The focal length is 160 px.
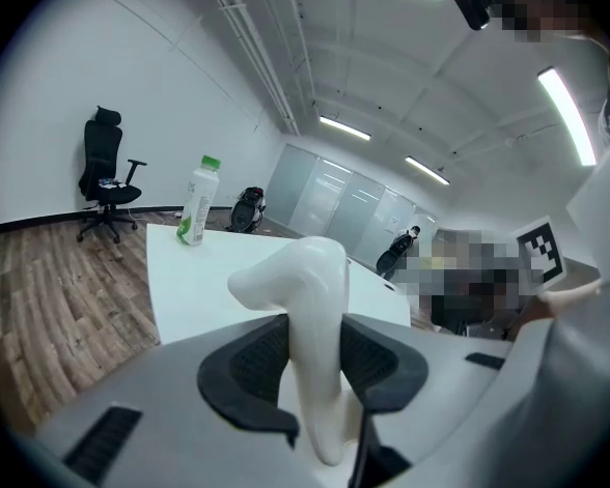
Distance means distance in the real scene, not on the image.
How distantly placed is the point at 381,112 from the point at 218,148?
3.598 meters

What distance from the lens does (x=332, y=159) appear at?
411.5 centimetres

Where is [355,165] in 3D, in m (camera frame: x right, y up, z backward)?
(1.436, 2.267, -4.055)

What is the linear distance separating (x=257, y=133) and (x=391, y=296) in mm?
4011

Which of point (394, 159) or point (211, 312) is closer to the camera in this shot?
point (211, 312)

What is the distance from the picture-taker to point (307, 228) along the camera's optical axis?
466.1 centimetres

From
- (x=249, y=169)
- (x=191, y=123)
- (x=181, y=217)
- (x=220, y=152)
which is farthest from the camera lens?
(x=249, y=169)

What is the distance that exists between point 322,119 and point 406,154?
273.3 cm

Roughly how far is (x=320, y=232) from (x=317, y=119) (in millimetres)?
3306

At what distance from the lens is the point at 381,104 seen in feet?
8.261

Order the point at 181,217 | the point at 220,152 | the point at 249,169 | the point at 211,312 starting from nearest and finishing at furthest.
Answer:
1. the point at 211,312
2. the point at 181,217
3. the point at 220,152
4. the point at 249,169

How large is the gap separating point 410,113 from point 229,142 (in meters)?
3.811

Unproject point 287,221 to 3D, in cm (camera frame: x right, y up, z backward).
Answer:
(-52.3, 69.6, -469.3)

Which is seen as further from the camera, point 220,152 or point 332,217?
point 332,217

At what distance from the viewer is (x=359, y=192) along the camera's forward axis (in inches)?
165.28

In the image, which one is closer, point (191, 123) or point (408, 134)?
point (191, 123)

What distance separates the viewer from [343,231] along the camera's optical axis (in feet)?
14.734

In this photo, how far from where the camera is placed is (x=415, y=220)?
4091 mm

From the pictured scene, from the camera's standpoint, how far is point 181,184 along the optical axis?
2018 millimetres

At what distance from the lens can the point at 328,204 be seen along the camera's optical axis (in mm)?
4420

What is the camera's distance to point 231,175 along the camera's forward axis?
10.068 ft

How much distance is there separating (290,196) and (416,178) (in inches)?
150.95

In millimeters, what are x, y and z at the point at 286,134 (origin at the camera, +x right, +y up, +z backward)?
(-567, 3330, -4121)
